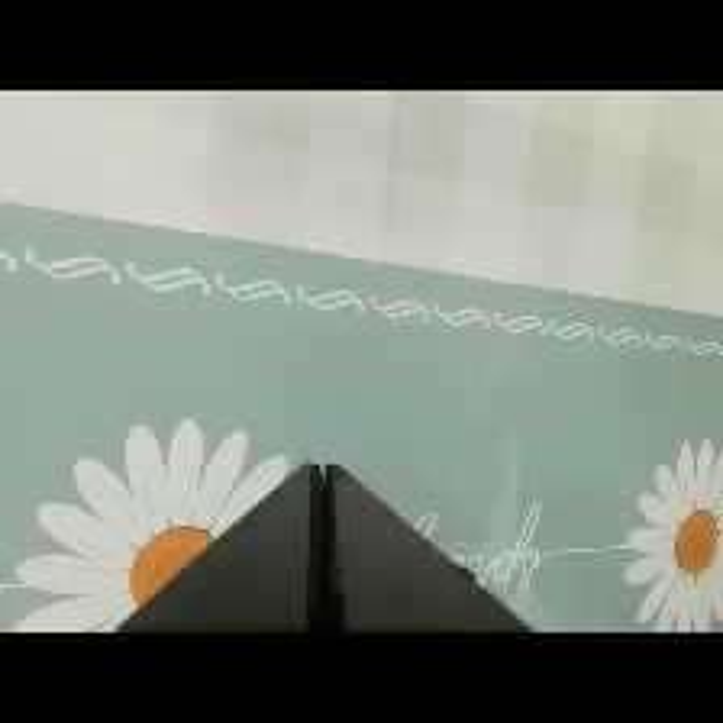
### The point at x=456, y=153 is how far from the camera?
(a) 34.3cm
(b) 16.6cm
a

### Tell me the distance between the point at x=434, y=111 and the point at x=563, y=240.
(a) 5.5cm
(b) 9.3cm
b

### Length of the straight line joining the point at x=563, y=579 and the point at x=214, y=485?
(a) 40.8cm
(b) 19.7cm
b

